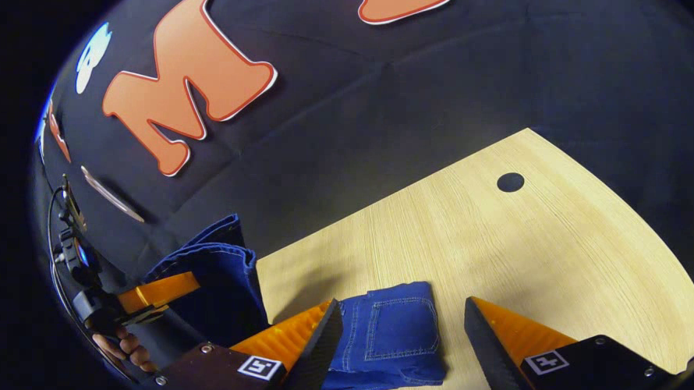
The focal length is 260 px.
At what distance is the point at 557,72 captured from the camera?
31.3cm

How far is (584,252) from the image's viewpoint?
21.1 cm

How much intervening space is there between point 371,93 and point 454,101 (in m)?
0.155

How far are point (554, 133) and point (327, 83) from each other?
517mm

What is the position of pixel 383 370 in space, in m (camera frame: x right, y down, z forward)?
(0.031, 0.250, 0.238)

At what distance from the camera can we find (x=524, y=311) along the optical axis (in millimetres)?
219

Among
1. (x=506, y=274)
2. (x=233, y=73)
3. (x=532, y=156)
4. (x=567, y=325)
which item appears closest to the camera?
(x=567, y=325)

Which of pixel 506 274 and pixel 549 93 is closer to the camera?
pixel 506 274

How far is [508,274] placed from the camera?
0.272 meters

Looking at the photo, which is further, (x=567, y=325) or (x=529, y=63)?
(x=529, y=63)

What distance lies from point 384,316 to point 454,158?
39.3 centimetres

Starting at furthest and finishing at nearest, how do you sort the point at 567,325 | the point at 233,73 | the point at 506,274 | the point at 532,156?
the point at 532,156, the point at 233,73, the point at 506,274, the point at 567,325

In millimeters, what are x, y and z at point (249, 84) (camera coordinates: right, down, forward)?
(-166, -198, 346)

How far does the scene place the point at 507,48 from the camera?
30.0 cm

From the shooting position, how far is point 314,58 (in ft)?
1.074

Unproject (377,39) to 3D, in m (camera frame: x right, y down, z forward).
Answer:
(0.033, -0.267, 0.307)

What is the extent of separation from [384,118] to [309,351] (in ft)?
1.339

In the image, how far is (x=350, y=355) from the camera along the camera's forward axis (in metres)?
0.275

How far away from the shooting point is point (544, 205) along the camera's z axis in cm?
30.9

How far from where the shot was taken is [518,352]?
63 mm

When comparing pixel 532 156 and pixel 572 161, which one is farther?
pixel 532 156

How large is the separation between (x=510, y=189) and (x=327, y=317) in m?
0.405

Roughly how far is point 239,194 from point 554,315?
0.614 meters
